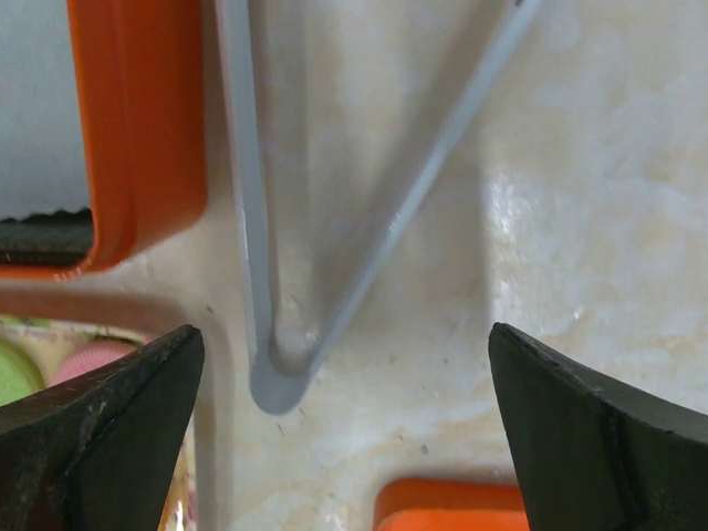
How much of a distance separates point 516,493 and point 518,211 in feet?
0.363

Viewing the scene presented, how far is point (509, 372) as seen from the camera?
130 mm

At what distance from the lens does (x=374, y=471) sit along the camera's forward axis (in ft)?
0.623

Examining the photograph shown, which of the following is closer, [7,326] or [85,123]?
[85,123]

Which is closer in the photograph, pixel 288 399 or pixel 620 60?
pixel 620 60

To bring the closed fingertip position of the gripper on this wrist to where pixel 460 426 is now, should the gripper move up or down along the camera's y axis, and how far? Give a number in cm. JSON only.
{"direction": "down", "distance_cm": 4.0}

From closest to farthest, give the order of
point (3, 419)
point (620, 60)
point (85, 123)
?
point (3, 419) → point (85, 123) → point (620, 60)

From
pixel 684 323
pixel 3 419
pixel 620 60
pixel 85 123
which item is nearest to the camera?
pixel 3 419

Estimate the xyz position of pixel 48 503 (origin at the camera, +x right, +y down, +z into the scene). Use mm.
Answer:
(-48, 37, 74)

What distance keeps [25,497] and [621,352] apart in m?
0.177

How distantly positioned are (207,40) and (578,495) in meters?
0.158

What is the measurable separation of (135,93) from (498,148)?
0.352 ft

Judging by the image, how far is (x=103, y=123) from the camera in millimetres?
105

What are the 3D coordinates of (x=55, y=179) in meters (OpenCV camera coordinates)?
(-0.103, -0.030, 0.165)

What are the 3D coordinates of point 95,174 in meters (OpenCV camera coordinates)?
(-0.056, -0.020, 0.104)

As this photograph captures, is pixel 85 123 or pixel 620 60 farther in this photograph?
pixel 620 60

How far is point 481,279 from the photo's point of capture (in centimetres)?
16.7

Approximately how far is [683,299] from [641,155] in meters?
0.054

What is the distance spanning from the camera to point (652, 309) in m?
0.167

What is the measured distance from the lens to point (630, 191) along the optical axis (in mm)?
156

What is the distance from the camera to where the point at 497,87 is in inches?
5.91

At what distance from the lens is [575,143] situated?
153 millimetres

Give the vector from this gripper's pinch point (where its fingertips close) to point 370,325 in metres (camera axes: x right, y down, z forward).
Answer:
(0.008, 0.000, 0.024)

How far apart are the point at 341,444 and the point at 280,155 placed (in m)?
0.112

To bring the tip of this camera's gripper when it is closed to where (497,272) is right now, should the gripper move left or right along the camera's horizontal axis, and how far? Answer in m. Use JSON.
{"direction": "right", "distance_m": 0.052}

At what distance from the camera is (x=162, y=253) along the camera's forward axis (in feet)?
0.557

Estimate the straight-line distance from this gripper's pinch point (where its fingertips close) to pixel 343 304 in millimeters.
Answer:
24
